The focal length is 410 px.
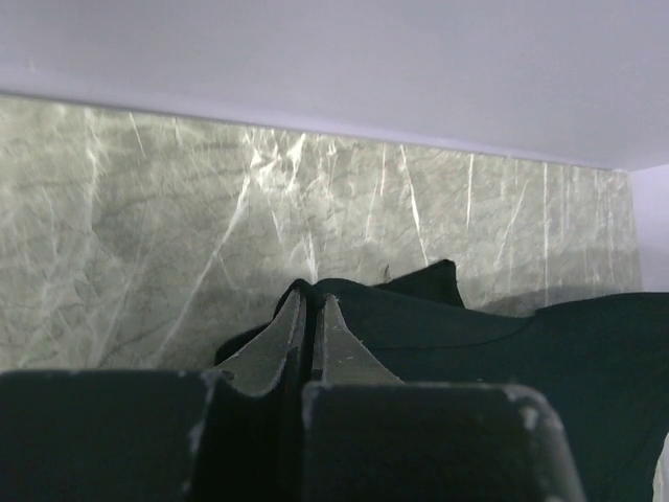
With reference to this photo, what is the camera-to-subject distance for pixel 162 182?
0.180 metres

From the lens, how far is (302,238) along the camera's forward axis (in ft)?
0.743

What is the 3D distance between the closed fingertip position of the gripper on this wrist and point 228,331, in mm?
66

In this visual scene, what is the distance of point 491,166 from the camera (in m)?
0.367

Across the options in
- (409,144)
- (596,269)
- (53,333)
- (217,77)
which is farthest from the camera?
(596,269)

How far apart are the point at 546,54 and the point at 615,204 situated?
51.0cm

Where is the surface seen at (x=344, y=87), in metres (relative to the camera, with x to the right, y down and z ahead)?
(0.006, -0.082, 0.202)

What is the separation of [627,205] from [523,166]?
353 millimetres

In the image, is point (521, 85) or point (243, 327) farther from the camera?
point (521, 85)

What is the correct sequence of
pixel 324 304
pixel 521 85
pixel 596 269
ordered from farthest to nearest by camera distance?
pixel 596 269, pixel 521 85, pixel 324 304

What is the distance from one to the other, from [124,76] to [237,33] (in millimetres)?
55

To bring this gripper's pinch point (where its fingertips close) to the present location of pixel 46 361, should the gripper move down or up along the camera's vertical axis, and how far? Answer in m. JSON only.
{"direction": "down", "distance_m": 0.022}

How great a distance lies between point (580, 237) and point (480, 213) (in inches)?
8.98

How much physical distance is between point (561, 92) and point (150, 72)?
0.758ft

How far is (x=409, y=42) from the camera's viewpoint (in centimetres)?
16.6

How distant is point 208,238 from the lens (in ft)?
0.629

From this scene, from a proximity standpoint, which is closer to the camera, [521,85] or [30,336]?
[30,336]

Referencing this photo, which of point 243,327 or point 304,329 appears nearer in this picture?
point 304,329

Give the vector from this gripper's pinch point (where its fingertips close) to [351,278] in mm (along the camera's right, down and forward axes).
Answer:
(17, -3, 99)

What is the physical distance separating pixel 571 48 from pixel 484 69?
0.038m

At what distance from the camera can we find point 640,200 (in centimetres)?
67.0

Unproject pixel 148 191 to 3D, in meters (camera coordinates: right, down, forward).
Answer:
(-0.080, -0.027, 0.176)

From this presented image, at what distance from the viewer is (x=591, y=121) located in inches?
12.93

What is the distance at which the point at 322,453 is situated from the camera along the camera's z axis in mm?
30

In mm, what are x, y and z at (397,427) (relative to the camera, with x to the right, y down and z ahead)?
(5, 13, 31)

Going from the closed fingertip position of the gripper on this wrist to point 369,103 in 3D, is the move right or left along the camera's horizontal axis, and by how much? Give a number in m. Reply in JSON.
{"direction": "right", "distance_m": 0.026}

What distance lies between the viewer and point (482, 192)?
1.158 feet
